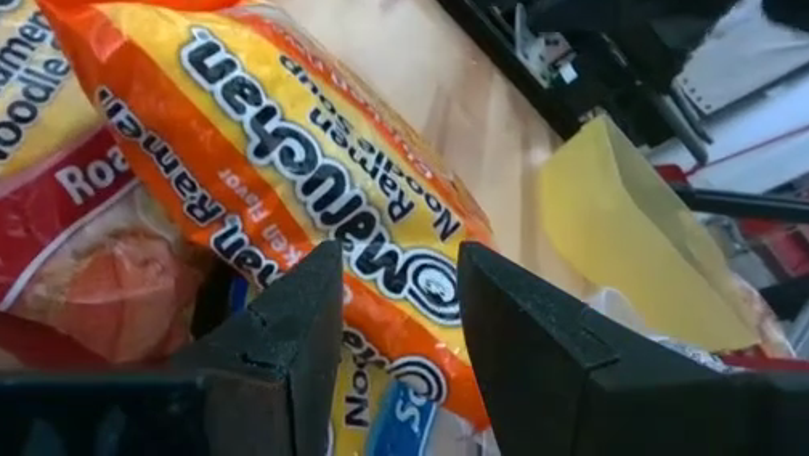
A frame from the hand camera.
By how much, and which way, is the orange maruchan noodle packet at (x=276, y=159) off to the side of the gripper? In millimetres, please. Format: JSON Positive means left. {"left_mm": 29}
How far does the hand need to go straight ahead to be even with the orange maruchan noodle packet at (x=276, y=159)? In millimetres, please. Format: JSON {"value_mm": 23}
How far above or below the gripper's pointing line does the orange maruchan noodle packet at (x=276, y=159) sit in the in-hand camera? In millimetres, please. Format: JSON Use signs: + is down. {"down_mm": -15}
